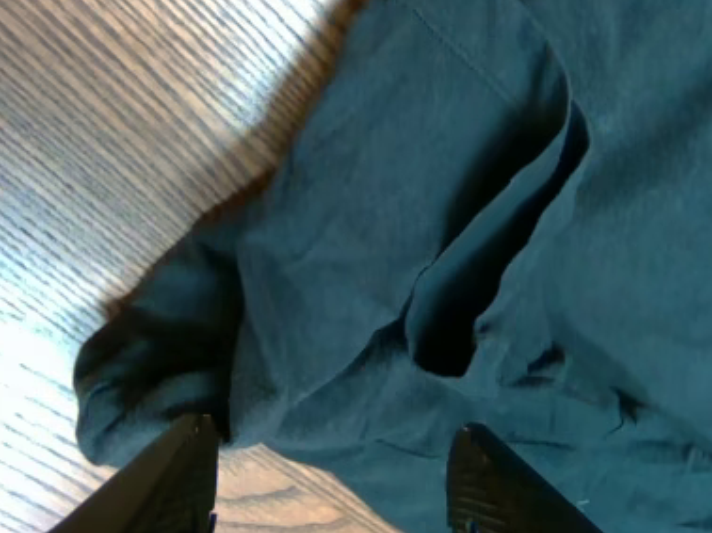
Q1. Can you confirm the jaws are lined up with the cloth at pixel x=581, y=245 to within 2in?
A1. Nope

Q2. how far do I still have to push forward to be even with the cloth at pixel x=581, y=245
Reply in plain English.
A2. Estimated 5.8in.

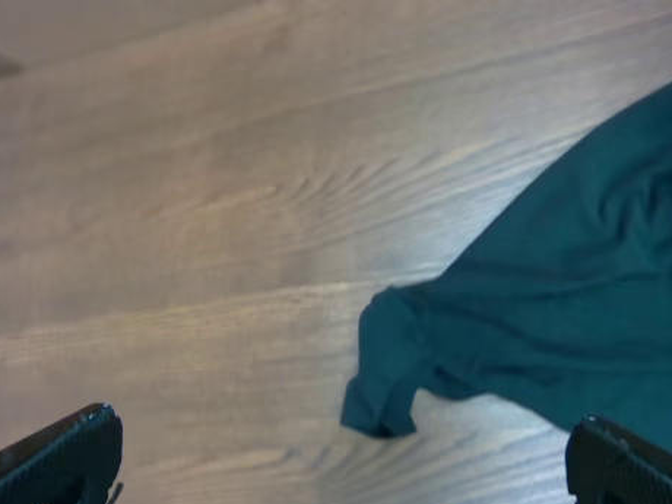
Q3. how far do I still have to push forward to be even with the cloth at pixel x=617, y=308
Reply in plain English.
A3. Estimated 11.4in.

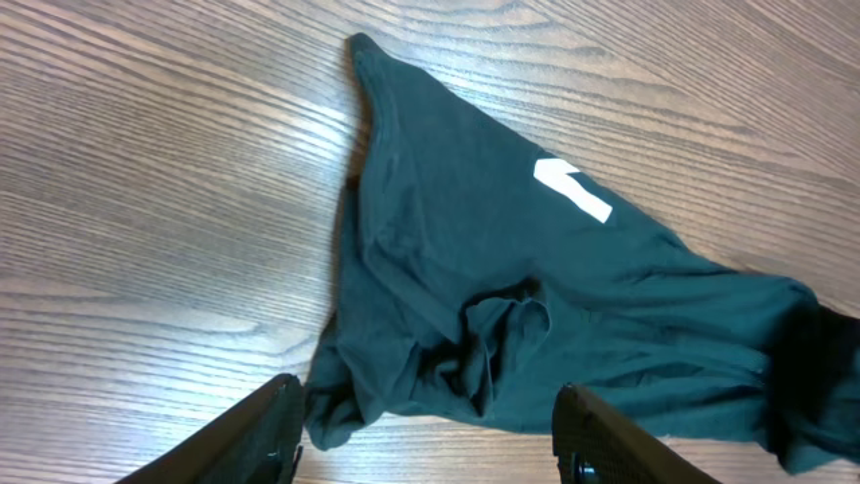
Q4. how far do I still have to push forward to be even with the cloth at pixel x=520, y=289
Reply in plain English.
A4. Estimated 9.5in.

